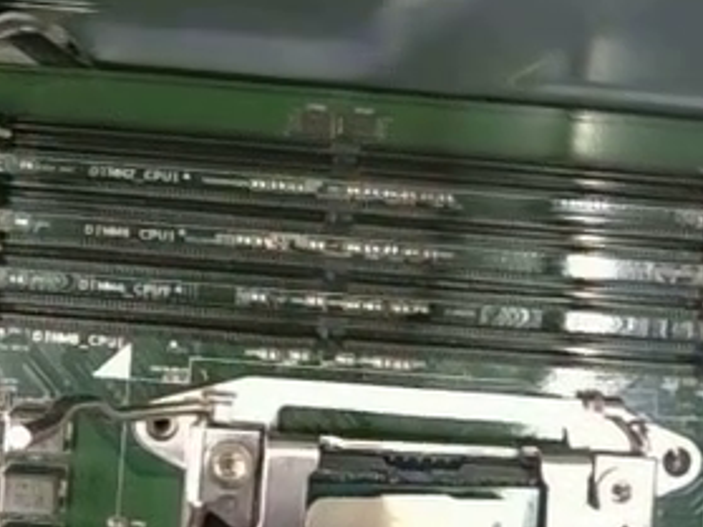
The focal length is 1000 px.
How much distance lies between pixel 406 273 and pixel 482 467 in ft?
0.12

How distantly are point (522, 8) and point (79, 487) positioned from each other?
110 mm

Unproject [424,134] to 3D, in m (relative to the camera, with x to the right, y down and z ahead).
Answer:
(0.013, -0.023, 0.184)

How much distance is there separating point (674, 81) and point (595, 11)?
46mm

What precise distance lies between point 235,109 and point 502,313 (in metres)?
0.06

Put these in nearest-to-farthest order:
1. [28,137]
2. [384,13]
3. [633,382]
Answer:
[384,13]
[28,137]
[633,382]

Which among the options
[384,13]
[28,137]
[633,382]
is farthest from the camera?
[633,382]

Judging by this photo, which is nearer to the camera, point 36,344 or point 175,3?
point 175,3

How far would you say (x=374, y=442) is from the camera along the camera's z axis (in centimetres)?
18.1

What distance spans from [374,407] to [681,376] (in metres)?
0.06

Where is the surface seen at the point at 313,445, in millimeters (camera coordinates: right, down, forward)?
(-7, 31, 176)

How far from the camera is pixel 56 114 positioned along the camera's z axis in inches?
6.81

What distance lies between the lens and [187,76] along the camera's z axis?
17.7 centimetres

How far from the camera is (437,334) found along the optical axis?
0.605ft

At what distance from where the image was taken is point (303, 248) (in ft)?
0.59

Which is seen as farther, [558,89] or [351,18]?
[558,89]

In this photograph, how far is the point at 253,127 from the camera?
179 millimetres

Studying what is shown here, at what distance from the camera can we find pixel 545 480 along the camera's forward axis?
0.599 ft

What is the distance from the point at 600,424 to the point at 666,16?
0.08m

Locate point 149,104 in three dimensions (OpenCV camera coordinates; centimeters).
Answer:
(-3.6, -2.8, 17.6)

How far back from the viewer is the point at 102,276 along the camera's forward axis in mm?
174

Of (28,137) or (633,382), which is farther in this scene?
(633,382)

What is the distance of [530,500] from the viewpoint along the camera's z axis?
18.3 centimetres
